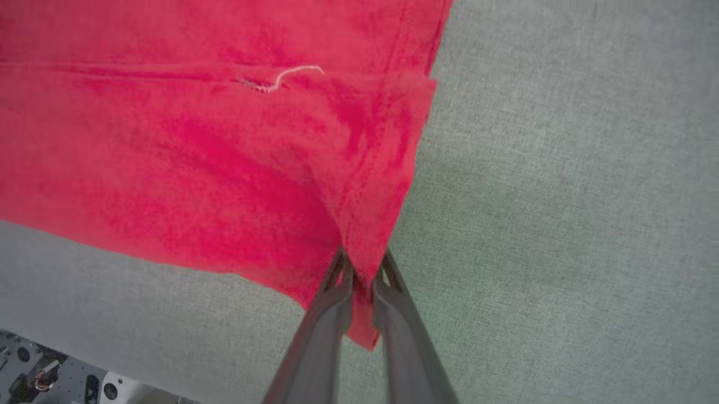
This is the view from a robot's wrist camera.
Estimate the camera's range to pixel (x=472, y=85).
5.2 inches.

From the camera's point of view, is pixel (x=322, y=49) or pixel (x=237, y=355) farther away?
Pixel (x=237, y=355).

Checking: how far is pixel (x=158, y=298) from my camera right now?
5.9 inches.

